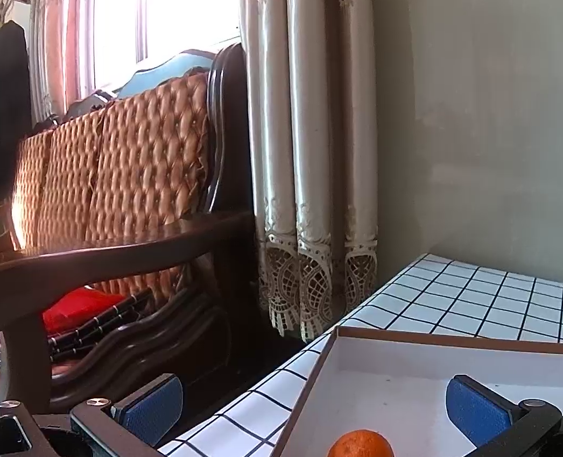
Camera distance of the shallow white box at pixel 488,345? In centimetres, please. 28.9
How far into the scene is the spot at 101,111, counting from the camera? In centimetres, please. 104.1
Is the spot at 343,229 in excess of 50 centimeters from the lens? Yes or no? yes
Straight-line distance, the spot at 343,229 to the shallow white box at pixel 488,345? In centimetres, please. 38.1
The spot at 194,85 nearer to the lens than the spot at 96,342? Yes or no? no
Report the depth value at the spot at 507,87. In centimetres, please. 51.2
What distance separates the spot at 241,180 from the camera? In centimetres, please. 72.1
